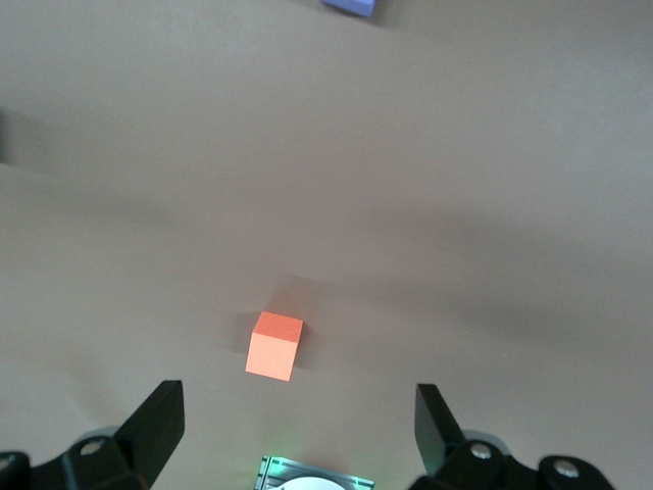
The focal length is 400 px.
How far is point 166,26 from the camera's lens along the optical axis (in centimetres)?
44.6

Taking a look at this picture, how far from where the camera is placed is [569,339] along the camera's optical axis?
550mm

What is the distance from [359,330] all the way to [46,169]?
0.473 metres

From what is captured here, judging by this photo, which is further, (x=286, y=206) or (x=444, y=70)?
(x=286, y=206)

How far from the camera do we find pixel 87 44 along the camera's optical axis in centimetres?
45.8

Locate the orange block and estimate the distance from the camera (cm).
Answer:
(273, 347), 51.4 cm

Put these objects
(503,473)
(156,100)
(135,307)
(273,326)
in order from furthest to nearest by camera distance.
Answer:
(135,307) → (273,326) → (156,100) → (503,473)

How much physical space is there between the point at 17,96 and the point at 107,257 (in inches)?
8.86

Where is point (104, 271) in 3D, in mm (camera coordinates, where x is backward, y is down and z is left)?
(-561, 35, 321)

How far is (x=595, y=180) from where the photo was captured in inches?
18.62

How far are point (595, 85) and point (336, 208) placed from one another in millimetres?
325

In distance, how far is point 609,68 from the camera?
43.1 cm

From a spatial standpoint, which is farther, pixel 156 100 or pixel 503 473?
pixel 156 100

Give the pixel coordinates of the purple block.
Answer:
(349,7)

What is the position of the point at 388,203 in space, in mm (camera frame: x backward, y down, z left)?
(-500, -54, -75)

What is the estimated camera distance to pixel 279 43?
445 mm

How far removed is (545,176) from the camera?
0.476 meters

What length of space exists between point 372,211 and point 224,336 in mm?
287

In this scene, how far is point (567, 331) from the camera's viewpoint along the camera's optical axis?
1.789 ft
